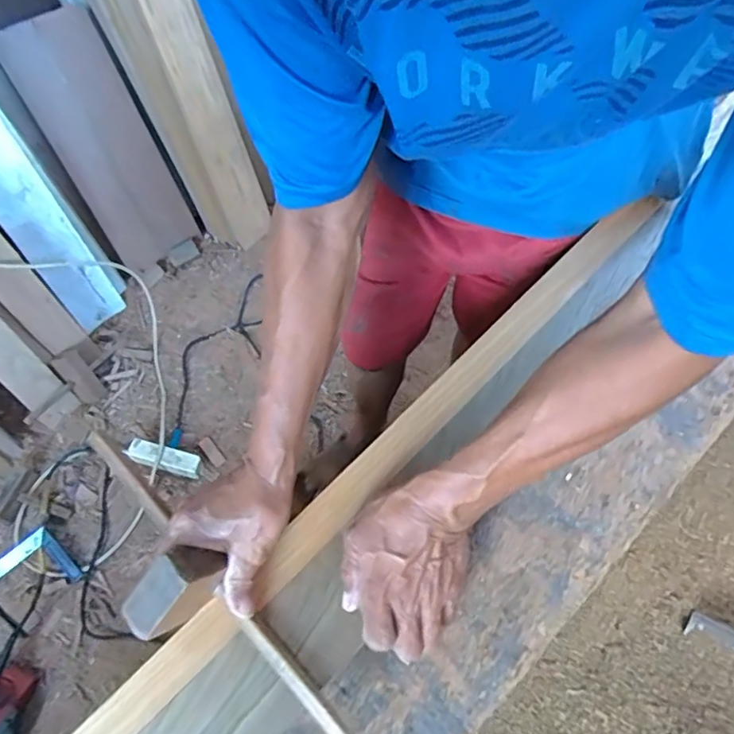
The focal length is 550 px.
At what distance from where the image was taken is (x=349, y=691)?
1.538 ft

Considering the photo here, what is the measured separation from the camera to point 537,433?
40.1 centimetres

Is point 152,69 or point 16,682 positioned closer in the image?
point 16,682

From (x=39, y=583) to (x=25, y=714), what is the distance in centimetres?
22.9

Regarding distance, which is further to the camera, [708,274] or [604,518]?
[604,518]

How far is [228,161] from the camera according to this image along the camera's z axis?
4.476ft

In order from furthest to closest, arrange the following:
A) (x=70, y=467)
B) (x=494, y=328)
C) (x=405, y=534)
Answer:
(x=70, y=467), (x=494, y=328), (x=405, y=534)

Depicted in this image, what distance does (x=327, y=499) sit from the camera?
1.649ft

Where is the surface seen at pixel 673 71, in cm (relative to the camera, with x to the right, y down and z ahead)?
(15.4, -14.9, 28.8)

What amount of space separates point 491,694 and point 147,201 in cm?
141.1

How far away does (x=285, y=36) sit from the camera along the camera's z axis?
29.1cm

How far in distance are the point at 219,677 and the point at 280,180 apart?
15.79 inches

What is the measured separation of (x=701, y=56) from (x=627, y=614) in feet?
2.783

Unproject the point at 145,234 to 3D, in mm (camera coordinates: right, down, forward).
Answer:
(-591, -354, 1444)

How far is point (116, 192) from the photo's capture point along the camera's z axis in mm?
1394

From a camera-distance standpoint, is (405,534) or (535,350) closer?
(405,534)

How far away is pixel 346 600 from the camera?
0.456 m

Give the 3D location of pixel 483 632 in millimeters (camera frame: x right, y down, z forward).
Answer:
(104, 237, 486)

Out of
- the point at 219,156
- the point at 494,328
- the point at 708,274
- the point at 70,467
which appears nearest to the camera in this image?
the point at 708,274

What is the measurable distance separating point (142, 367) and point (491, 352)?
1009mm

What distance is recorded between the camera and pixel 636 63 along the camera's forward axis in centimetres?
27.8

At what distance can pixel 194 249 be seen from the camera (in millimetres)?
1523

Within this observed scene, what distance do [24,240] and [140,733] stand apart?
1.113 m
